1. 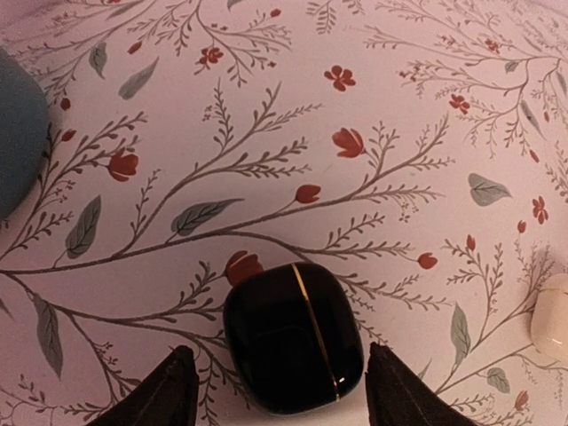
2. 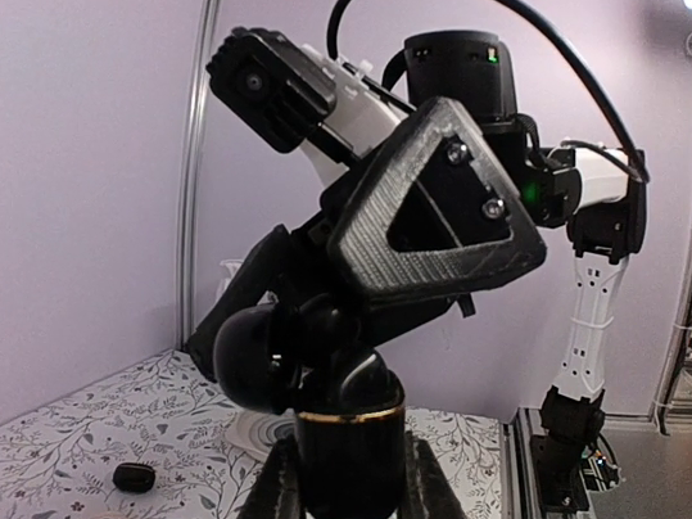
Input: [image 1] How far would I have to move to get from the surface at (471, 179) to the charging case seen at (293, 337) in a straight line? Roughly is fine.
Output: Approx. 5 inches.
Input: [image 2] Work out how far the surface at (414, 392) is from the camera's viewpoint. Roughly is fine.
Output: Approx. 32 inches.
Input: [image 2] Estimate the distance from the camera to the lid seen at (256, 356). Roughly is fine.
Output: Approx. 3 inches.
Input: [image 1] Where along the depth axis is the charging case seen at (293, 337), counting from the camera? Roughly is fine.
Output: Approx. 4 inches.
